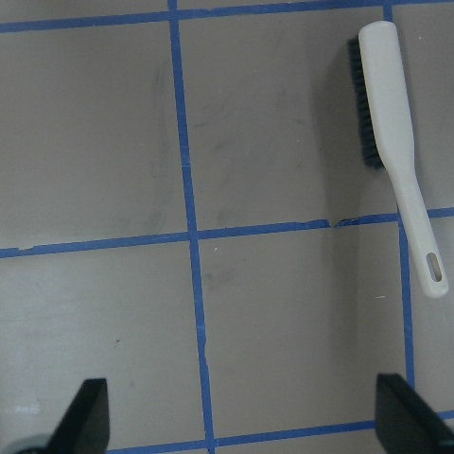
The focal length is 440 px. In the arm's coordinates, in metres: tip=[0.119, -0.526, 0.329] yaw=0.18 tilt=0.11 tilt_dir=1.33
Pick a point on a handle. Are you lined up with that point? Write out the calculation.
Handle: pixel (425, 257)
Where the gripper would land: (206, 280)
Gap right in the picture ≈ 0.206 m
Gap up in the picture ≈ 0.029 m
Picture right, in the arm's axes = (cos(yaw), sin(yaw)) = (cos(0.18), sin(0.18)) = (0.984, 0.179)
Picture up, in the arm's axes = (-sin(yaw), cos(yaw)) = (-0.179, 0.984)
Move = gap right * picture right + gap up * picture up = 0.206 * (0.984, 0.179) + 0.029 * (-0.179, 0.984) = (0.198, 0.065) m
Goal = tip + move = (0.119, -0.526) + (0.198, 0.065) = (0.317, -0.461) m
Distance to move = sqrt(0.198^2 + 0.065^2) = 0.208 m
Lined up (within 0.02 m)? 0.208 >= 0.02, so no
